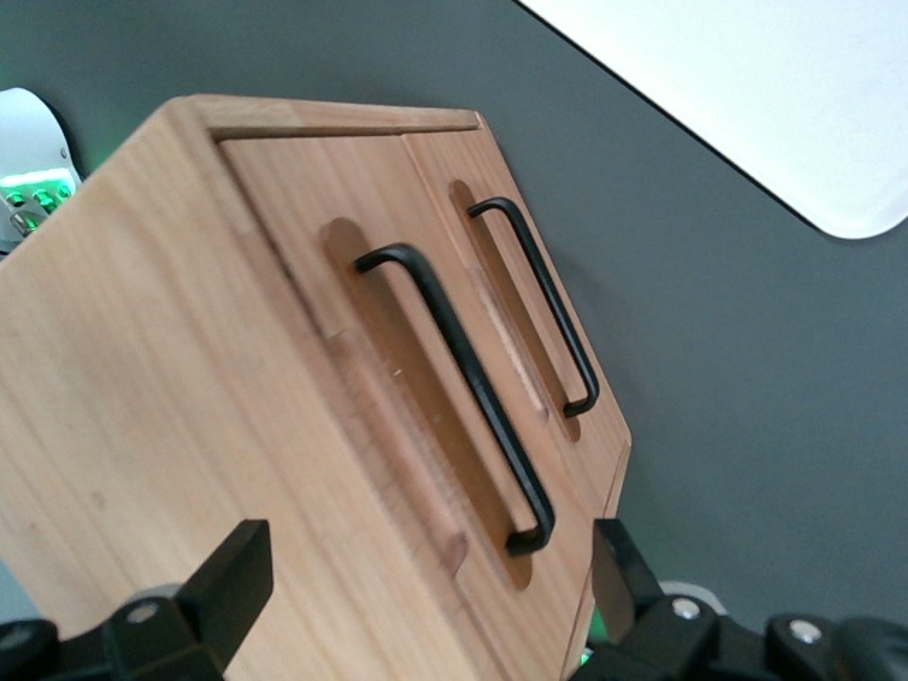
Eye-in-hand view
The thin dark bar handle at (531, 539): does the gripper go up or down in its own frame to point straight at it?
down
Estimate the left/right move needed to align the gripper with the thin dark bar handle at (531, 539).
4.4 cm right
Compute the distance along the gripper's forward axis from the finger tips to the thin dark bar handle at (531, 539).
11.2 cm
